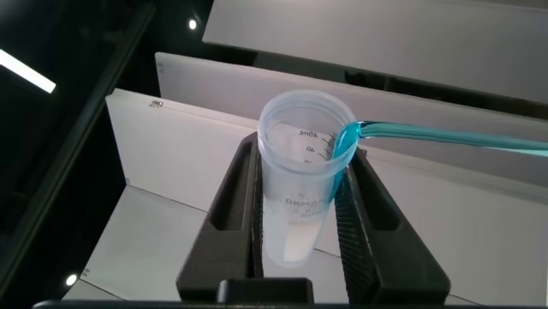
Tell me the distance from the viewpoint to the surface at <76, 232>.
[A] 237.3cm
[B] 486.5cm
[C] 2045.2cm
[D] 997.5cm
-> A
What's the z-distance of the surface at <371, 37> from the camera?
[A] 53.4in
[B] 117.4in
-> A
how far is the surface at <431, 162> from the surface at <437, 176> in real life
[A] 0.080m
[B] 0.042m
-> B
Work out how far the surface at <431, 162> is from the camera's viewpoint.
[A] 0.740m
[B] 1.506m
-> A
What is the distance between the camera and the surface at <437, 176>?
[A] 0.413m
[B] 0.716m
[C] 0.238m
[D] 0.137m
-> B
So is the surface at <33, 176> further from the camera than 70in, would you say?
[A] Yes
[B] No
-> A
